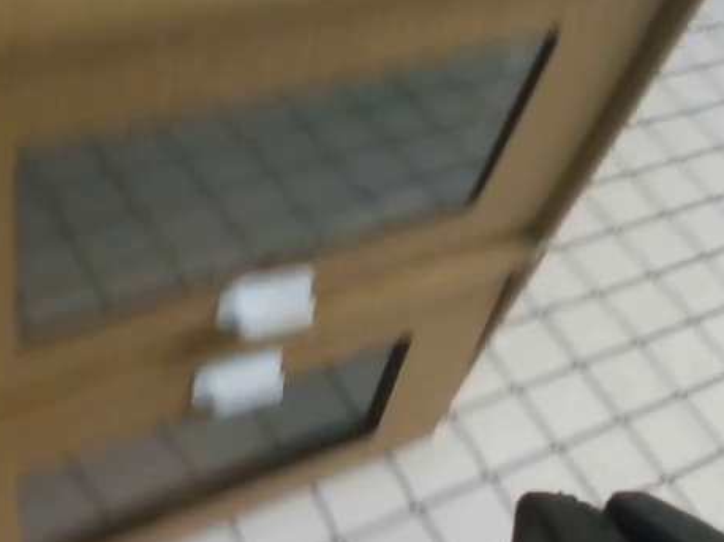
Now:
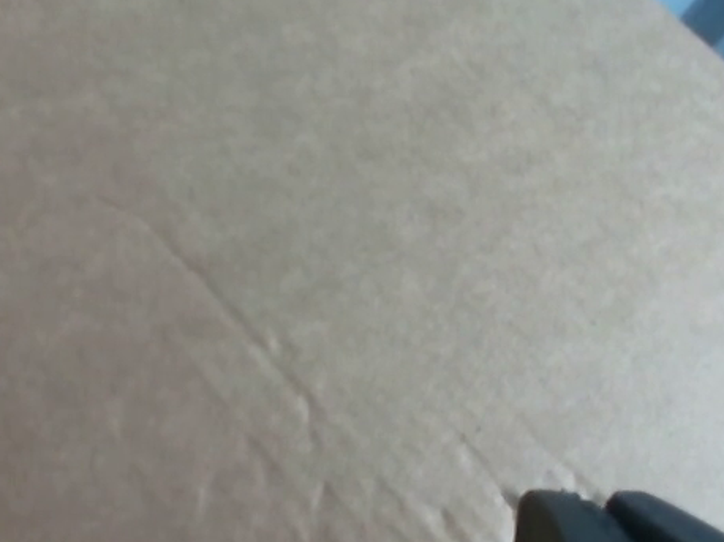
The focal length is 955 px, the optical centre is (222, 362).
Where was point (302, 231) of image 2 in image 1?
out of view
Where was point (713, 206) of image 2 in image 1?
out of view
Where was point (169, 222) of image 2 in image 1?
out of view
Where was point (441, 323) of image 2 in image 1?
out of view
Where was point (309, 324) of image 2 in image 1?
out of view
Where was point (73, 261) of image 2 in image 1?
out of view
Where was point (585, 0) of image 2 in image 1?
out of view
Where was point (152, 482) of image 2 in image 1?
out of view
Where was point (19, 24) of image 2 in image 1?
out of view
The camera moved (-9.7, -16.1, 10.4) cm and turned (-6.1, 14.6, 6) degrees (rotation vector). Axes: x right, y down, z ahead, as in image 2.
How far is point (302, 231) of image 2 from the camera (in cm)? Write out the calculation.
Same point in image 1: out of view, so can't triangulate
Estimated depth ~ 17.9 cm
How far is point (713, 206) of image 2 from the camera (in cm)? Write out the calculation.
Same point in image 1: out of view, so can't triangulate
Estimated depth ~ 22.3 cm
